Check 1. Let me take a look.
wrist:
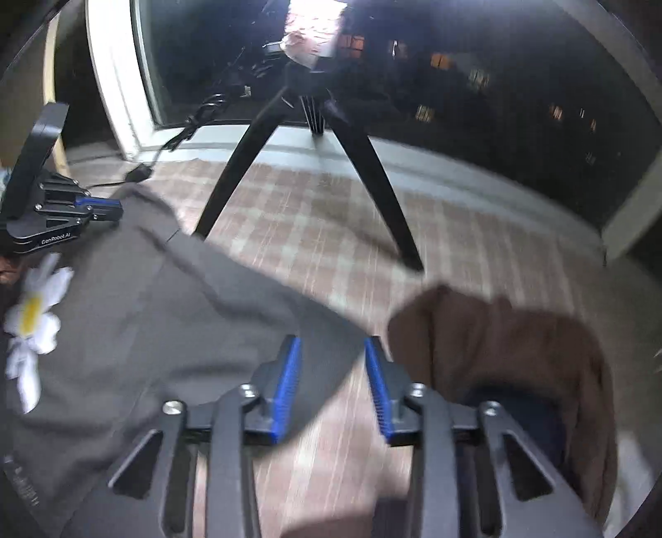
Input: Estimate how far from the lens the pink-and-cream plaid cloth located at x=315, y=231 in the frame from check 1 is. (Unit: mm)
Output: roughly 247 millimetres
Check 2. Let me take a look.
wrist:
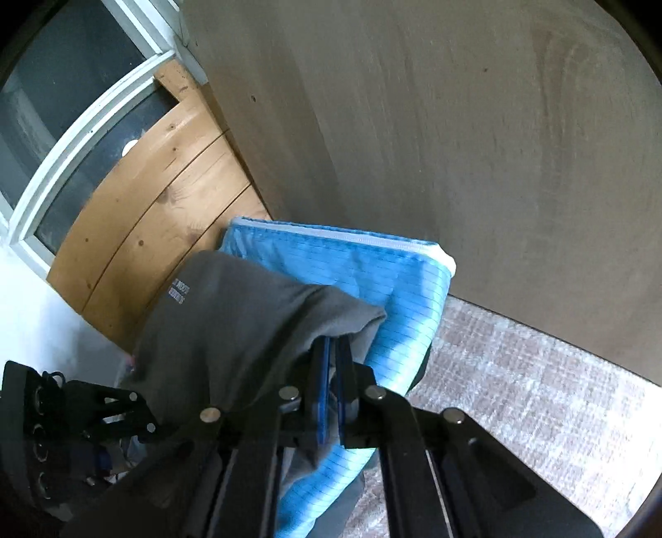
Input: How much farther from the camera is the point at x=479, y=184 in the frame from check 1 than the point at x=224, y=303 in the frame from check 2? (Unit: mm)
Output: 80 millimetres
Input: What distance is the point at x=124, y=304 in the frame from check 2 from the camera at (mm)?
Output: roughly 303 millimetres
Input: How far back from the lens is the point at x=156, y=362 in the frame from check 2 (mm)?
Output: roughly 203 millimetres
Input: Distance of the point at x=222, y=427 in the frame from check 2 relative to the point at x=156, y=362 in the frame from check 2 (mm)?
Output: roughly 202 millimetres
